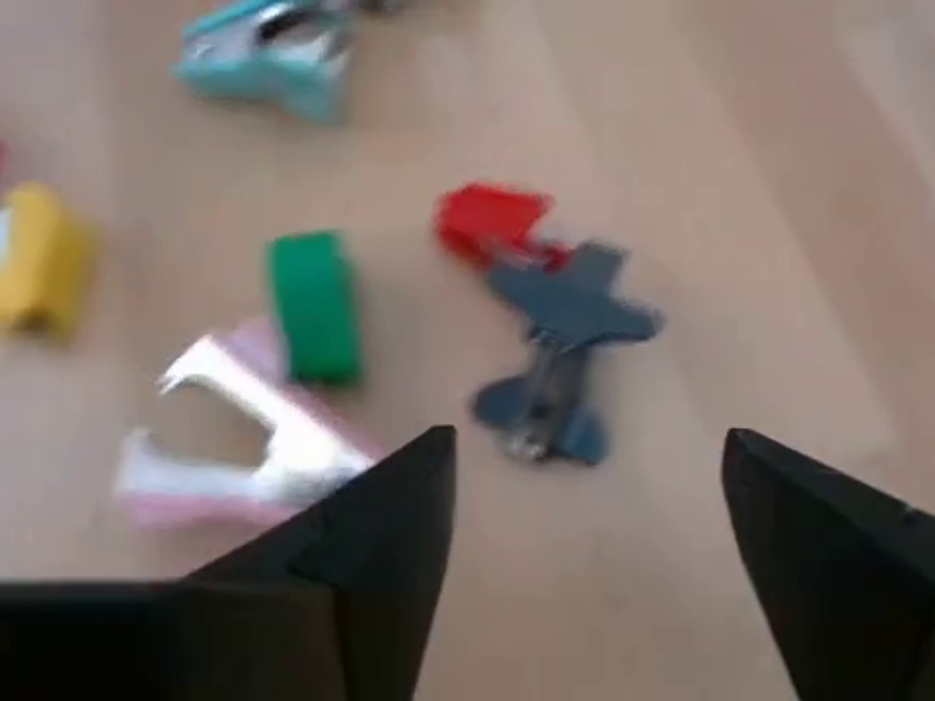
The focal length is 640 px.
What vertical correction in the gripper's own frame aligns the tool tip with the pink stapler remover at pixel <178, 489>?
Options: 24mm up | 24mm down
24mm down
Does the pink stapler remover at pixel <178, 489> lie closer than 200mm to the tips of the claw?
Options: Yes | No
Yes
